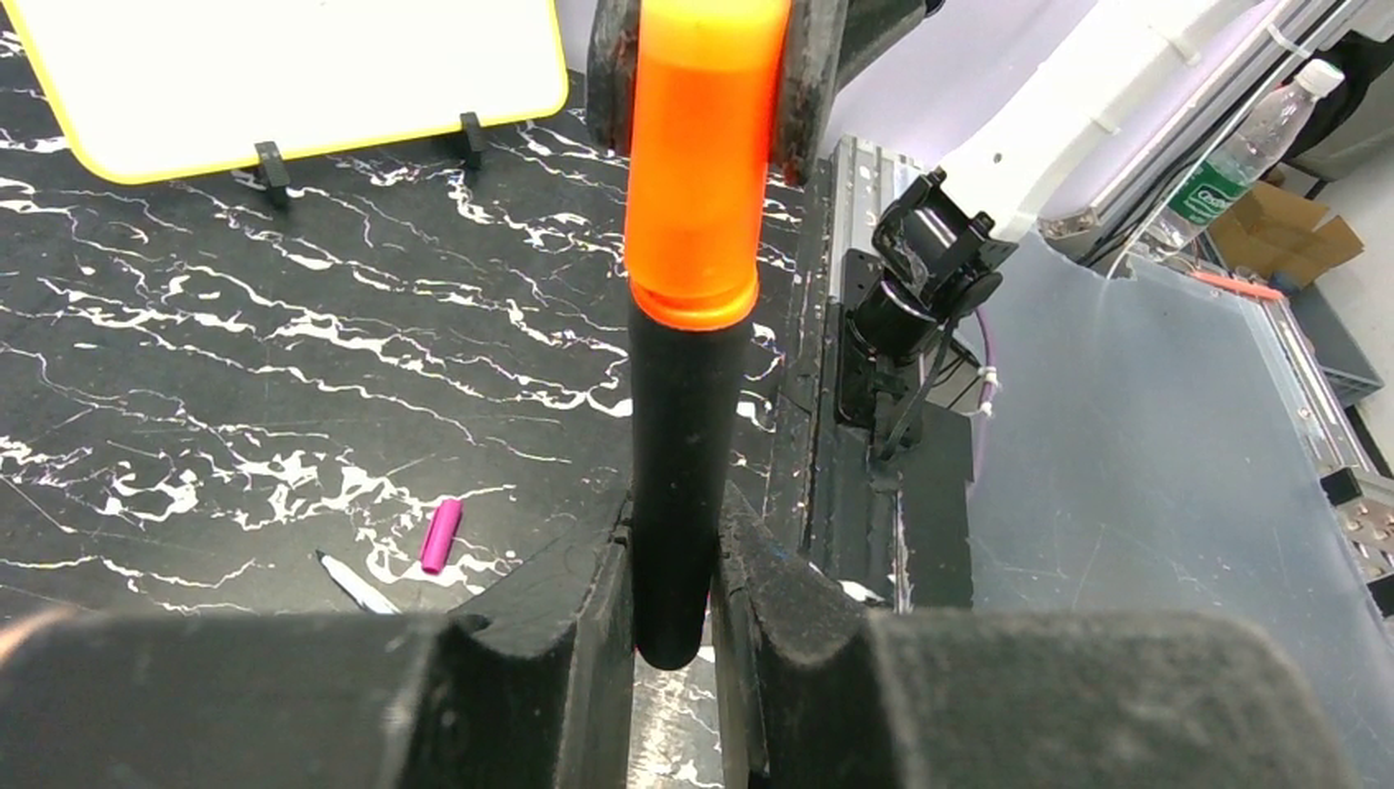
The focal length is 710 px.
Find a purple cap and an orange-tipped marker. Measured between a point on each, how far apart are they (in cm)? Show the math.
Purple cap: pixel (447, 513), depth ~ 39.5 cm
Orange-tipped marker: pixel (709, 40), depth ~ 6.6 cm
Difference across the image ~ 16.4 cm
Depth difference = 39.5 - 6.6 = 32.9 cm
Straight-line distance = sqrt(difference across the image**2 + depth difference**2) = sqrt(16.4**2 + 32.9**2) = 36.8 cm
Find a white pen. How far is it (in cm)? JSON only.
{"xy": [336, 571], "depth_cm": 36.3}
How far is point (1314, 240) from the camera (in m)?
2.111
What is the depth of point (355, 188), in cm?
52.7
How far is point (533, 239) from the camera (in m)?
0.550
